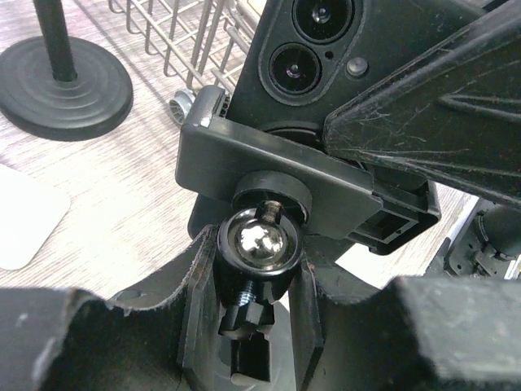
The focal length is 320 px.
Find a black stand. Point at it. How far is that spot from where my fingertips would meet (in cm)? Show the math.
Where the fingertips would meet: pixel (254, 236), depth ≈ 14.9 cm
Black stand: pixel (54, 99), depth ≈ 26.8 cm
Ahead = object depth − fingertip depth = 26.8 − 14.9 = 11.9 cm
Right of the fingertips ≈ -17.1 cm
Down from the fingertips ≈ -10.1 cm
Total distance = √(ahead² + right² + down²) = √(11.9² + (-17.1)² + (-10.1)²) = 23.2 cm
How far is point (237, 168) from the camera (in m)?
0.107
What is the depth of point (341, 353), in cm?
6.0
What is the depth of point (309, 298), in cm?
8.8
